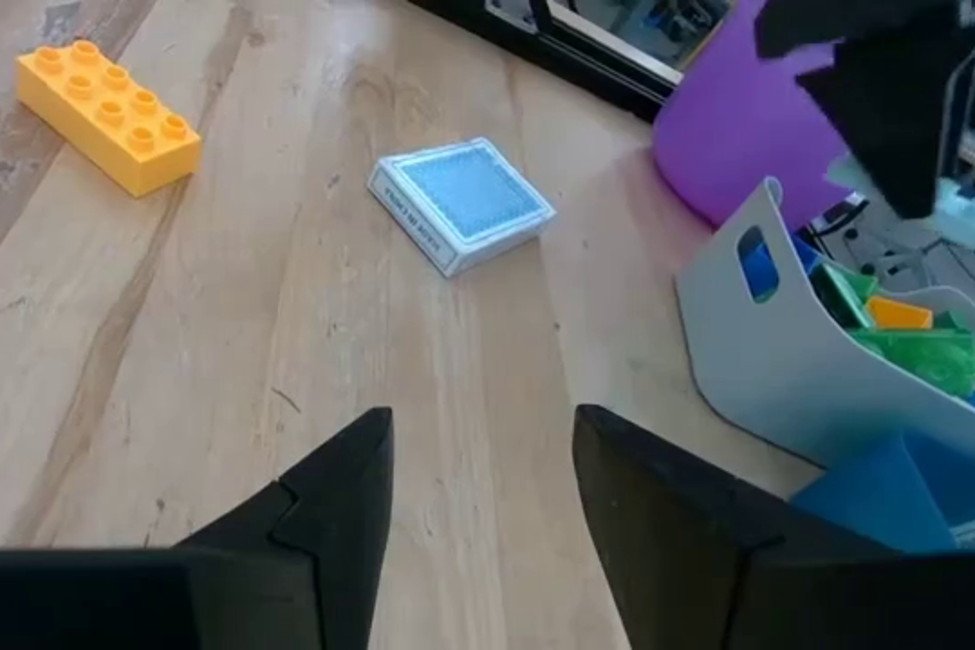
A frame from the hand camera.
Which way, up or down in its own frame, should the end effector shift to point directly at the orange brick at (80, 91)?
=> up
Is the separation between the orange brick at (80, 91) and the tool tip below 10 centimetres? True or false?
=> false
